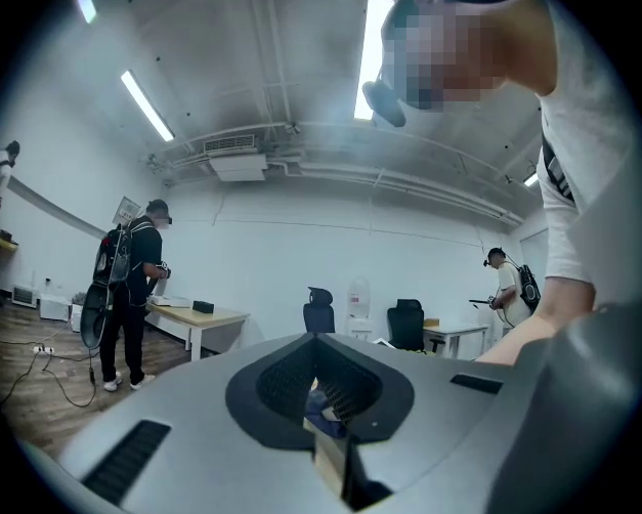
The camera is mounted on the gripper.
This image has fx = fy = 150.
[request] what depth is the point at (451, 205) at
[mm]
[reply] The camera sees the point at (451, 205) at a depth of 2503 millimeters.
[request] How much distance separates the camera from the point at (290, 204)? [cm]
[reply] The z-distance from the camera to the point at (290, 204) is 246.5 centimeters.
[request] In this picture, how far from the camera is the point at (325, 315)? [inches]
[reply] The range from the camera to the point at (325, 315) is 53.6 inches.
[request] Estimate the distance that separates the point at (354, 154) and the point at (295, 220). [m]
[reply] The estimated distance from the point at (295, 220) to the point at (354, 154) is 1.588 meters.
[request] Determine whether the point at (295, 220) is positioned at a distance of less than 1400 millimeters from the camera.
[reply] no
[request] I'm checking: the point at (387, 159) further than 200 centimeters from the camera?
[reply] yes
